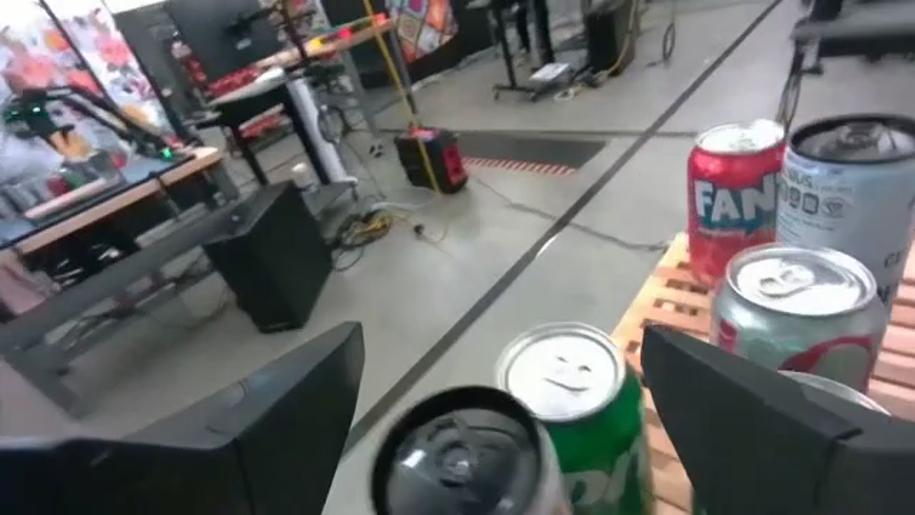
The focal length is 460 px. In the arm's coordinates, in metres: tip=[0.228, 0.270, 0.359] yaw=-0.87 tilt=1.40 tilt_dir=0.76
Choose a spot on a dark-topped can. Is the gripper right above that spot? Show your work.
Dark-topped can: at (461, 457)
Where the gripper would land: (544, 457)
Error right in the image: about -0.023 m
Error up in the image: about 0.002 m
Image right, in the arm's axes = (cos(yaw), sin(yaw)) = (cos(-0.87), sin(-0.87)) = (0.645, -0.764)
Image up, in the arm's axes = (-sin(yaw), cos(yaw)) = (0.764, 0.645)
Move = error right * image right + error up * image up = -0.023 * (0.645, -0.764) + 0.002 * (0.764, 0.645) = (-0.013, 0.019) m
Target = tip + move = (0.228, 0.270) + (-0.013, 0.019) = (0.215, 0.289) m
Distance to move = sqrt((-0.013)^2 + 0.019^2) = 0.023 m
Lined up (within 0.02 m)? 0.023 >= 0.02, so no
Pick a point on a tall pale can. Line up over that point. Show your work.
Tall pale can: at (855, 180)
Where the gripper would land: (544, 457)
Error right in the image: about 0.156 m
Error up in the image: about 0.108 m
Image right, in the arm's axes = (cos(yaw), sin(yaw)) = (cos(-0.87), sin(-0.87)) = (0.645, -0.764)
Image up, in the arm's axes = (-sin(yaw), cos(yaw)) = (0.764, 0.645)
Move = error right * image right + error up * image up = 0.156 * (0.645, -0.764) + 0.108 * (0.764, 0.645) = (0.183, -0.050) m
Target = tip + move = (0.228, 0.270) + (0.183, -0.050) = (0.411, 0.220) m
Distance to move = sqrt(0.183^2 + (-0.050)^2) = 0.190 m
Lined up to begin with (within 0.02 m)? 0.190 >= 0.02, so no
